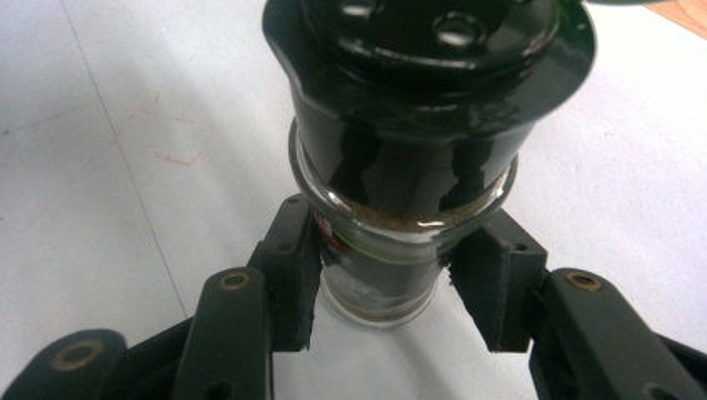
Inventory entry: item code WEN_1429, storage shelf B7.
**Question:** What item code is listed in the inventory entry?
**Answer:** The listed item code is WEN_1429.

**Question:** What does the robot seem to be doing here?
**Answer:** Gripping a small jar

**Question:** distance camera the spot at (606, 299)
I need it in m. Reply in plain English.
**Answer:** Looks like 0.062 metres.

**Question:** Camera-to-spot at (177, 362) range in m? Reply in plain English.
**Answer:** Depth: 0.061 metres.

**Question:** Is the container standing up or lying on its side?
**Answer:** It is standing upright.

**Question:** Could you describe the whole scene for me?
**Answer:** Two dark gripper fingers with brass-coloured fittings close in on a clear container with a glossy black top. It stands on a white surface marked with a thin dark line and a few faint reddish marks. A bit of wood-coloured surface shows in the top right corner.

